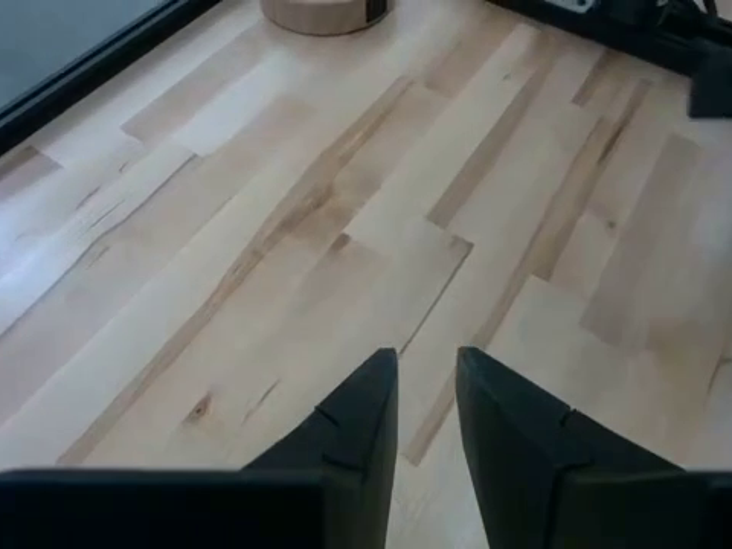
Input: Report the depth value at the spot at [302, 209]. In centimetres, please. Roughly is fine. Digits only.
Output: 38
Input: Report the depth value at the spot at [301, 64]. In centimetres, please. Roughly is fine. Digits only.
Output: 46
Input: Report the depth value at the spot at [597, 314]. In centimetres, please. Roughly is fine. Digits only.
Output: 33
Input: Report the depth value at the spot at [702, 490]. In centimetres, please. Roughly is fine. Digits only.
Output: 4
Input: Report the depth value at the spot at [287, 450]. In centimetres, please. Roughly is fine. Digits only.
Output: 6
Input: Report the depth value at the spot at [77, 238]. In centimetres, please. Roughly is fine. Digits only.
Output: 37
